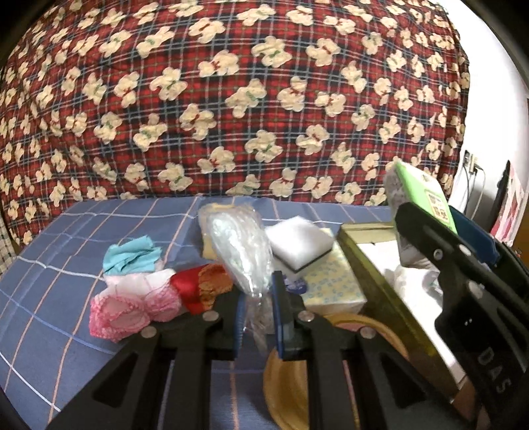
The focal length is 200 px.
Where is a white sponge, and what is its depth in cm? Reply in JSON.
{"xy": [300, 245], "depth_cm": 17.6}
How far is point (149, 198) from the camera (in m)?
0.42
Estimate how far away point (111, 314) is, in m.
0.12
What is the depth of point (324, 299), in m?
0.16
